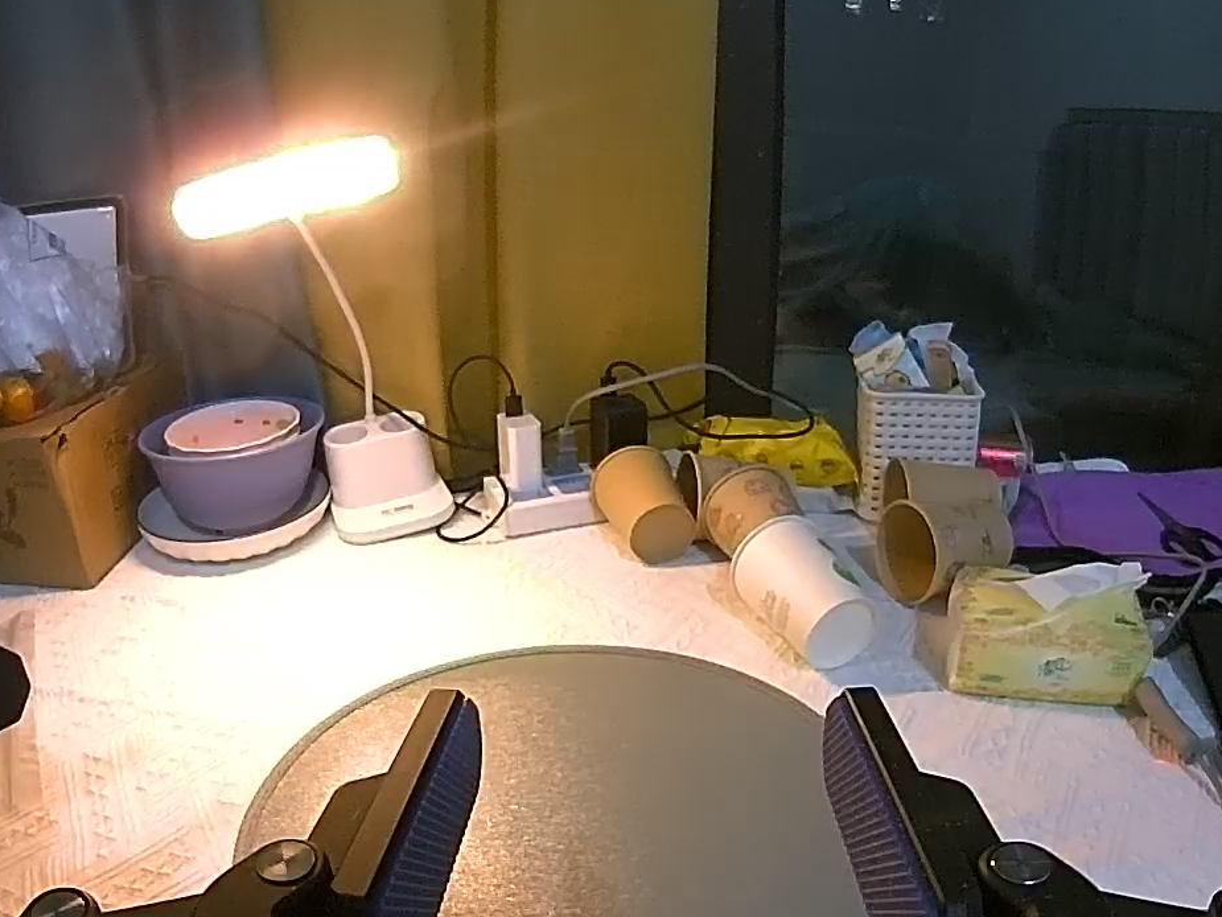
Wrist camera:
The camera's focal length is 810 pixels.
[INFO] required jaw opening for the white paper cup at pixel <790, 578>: 5 cm
